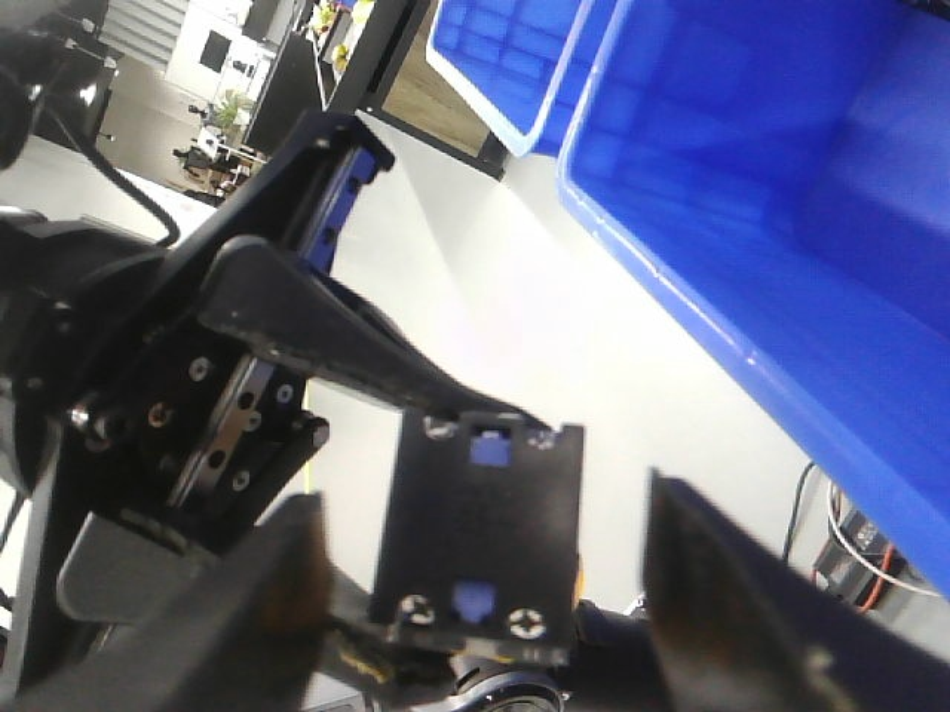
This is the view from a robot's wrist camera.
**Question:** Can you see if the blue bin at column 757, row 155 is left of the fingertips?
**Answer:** nope

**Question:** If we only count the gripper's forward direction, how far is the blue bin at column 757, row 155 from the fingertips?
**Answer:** 0.349 metres

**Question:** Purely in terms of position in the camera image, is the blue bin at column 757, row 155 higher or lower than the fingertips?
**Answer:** higher

